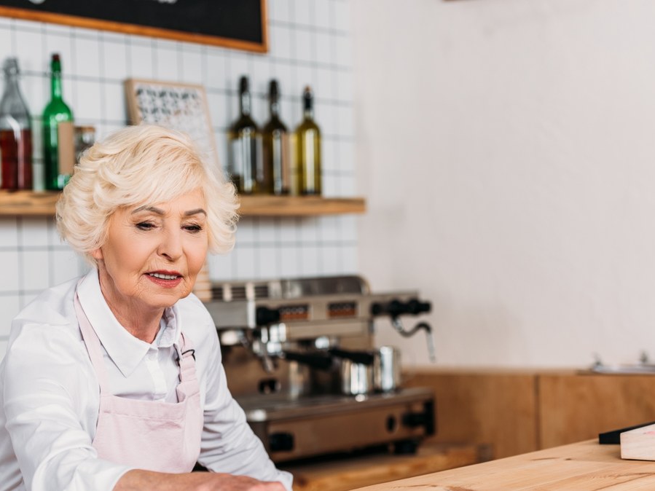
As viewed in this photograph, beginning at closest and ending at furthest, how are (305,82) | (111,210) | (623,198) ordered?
(111,210) < (623,198) < (305,82)

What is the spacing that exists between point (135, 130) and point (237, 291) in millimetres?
1329

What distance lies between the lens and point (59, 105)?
2824 millimetres

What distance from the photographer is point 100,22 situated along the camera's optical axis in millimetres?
3015

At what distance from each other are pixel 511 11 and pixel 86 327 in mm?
2004

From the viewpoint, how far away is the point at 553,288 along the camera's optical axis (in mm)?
3191

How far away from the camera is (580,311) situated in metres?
3.14

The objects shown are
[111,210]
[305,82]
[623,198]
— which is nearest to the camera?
[111,210]

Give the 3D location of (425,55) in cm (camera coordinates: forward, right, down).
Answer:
(352, 32, -62)

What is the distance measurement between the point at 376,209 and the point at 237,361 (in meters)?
0.91

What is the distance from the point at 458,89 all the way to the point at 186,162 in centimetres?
184

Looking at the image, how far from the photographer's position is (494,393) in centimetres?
323

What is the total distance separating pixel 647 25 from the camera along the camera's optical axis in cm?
300

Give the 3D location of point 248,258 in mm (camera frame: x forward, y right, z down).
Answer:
(3414, -253, 43)

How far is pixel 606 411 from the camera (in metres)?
2.99

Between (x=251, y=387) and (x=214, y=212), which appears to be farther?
(x=251, y=387)

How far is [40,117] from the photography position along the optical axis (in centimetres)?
288

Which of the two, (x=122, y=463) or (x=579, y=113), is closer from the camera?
(x=122, y=463)

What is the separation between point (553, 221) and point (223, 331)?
3.43ft

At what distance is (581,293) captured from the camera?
3.14 m

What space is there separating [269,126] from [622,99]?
1.04 metres

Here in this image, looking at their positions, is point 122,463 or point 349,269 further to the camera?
point 349,269

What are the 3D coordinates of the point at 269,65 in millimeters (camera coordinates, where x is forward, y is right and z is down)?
(3505, -188, -588)
